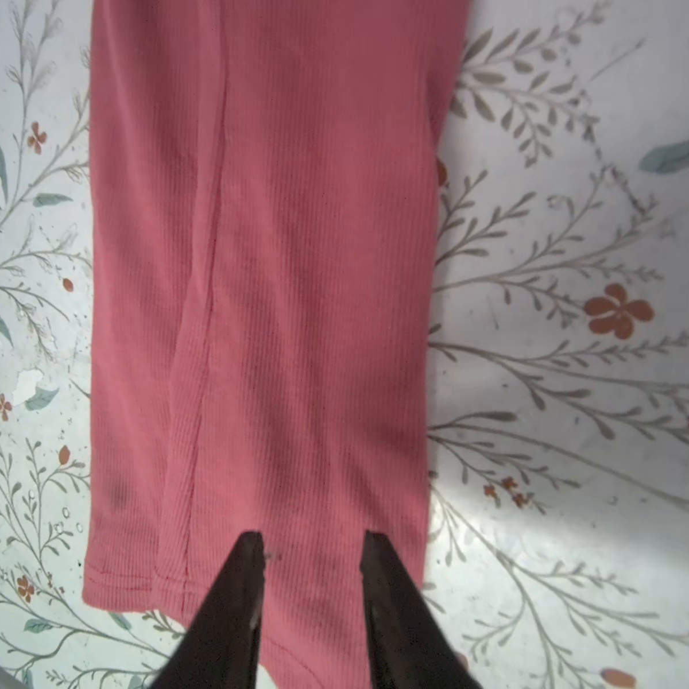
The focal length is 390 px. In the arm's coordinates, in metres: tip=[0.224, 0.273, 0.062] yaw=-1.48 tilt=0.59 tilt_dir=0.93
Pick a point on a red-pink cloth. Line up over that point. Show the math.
Red-pink cloth: at (269, 111)
Going straight down, the gripper lands at: (363, 484)
Error right in the picture ≈ -0.029 m
Error up in the picture ≈ 0.116 m
Picture right, in the arm's axes = (cos(yaw), sin(yaw)) = (cos(-1.48), sin(-1.48)) = (0.091, -0.996)
Picture up, in the arm's axes = (-sin(yaw), cos(yaw)) = (0.996, 0.091)
Move = error right · picture right + error up · picture up = -0.029 · (0.091, -0.996) + 0.116 · (0.996, 0.091) = (0.113, 0.039) m
Target = tip + move = (0.224, 0.273) + (0.113, 0.039) = (0.337, 0.312) m
Distance to move = √(0.113² + 0.039²) = 0.120 m
Lined up already (within 0.02 m)? 0.120 ≥ 0.02, so no
